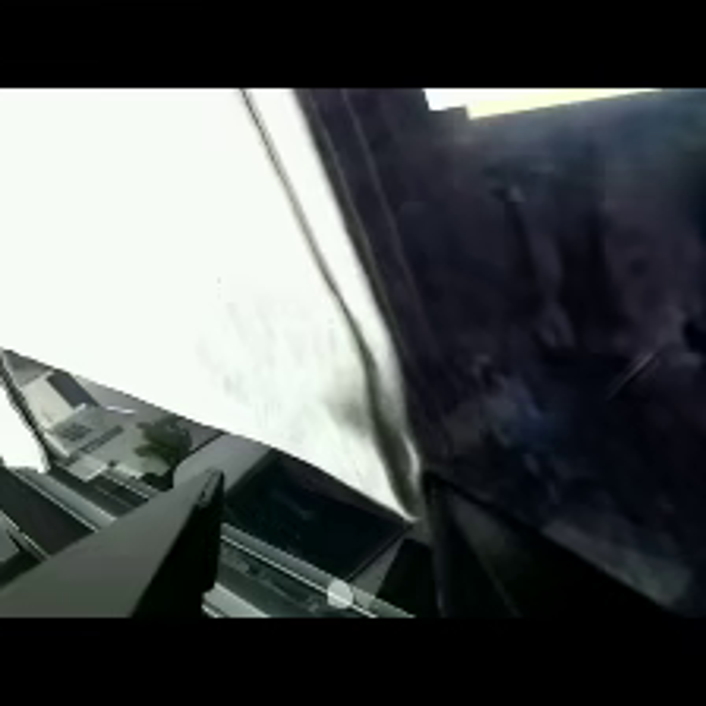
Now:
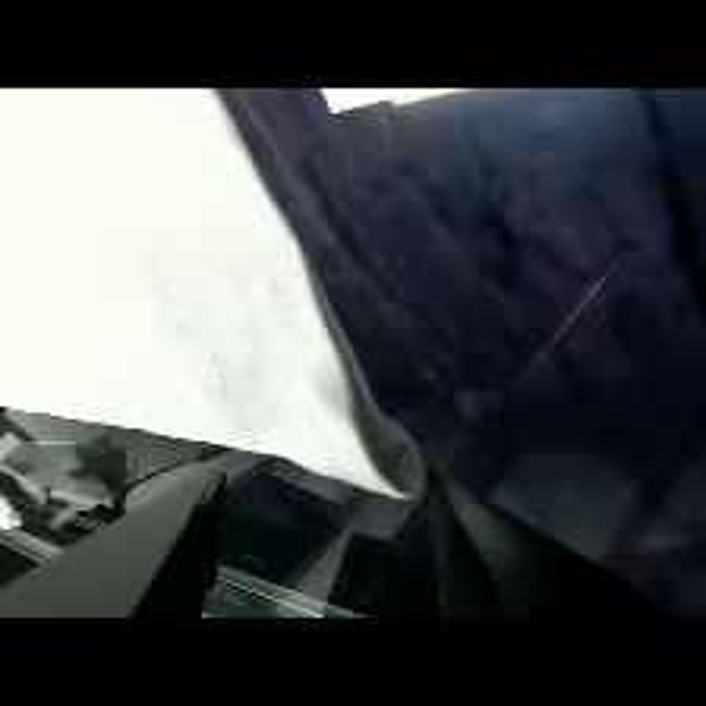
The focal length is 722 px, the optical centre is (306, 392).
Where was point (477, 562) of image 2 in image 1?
on the gripper
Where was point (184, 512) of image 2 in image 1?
on the gripper
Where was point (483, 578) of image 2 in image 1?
on the gripper
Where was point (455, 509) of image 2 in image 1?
on the gripper
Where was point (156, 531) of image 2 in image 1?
on the gripper
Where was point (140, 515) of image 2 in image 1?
on the gripper
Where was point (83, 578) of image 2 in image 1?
on the gripper
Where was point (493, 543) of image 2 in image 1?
on the gripper
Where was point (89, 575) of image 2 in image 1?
on the gripper
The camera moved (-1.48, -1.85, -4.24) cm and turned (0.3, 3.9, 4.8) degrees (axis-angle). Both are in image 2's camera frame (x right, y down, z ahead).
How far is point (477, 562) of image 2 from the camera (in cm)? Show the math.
Match in image 1: it moves with the camera, so can't triangulate
Depth by eye ≈ 12.7 cm
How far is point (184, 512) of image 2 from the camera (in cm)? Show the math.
Match in image 1: it moves with the camera, so can't triangulate
Depth by eye ≈ 13.6 cm
